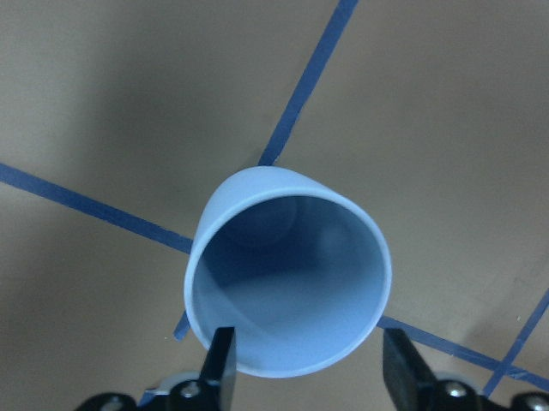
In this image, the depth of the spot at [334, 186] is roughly 9.9 inches.
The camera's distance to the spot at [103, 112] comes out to 8.7 inches.
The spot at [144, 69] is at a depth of 8.6 inches.
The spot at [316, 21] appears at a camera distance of 8.8 inches.
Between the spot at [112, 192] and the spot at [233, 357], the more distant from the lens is the spot at [112, 192].
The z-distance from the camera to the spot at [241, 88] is 9.0 inches.
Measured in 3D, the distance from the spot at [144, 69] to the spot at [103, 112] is 1.3 inches.
